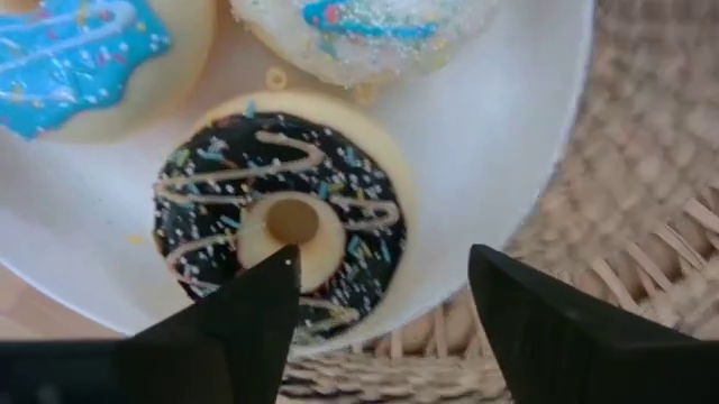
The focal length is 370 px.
Query: The white-sprinkled donut at (360, 35) is how far from the white plate at (539, 146)? [cm] Leave out the unit.
Result: 7.1
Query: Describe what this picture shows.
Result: Two dark gripper fingers are held over a white plate of decorated donuts, including a dark-iced one with sprinkles, on a woven tan surface.
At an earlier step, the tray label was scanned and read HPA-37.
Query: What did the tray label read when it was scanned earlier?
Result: HPA-37
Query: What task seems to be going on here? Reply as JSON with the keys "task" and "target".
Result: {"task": "reaching to pick up a donut", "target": "dark-iced donut with sprinkles"}
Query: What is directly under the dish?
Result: A woven, straw-like surface
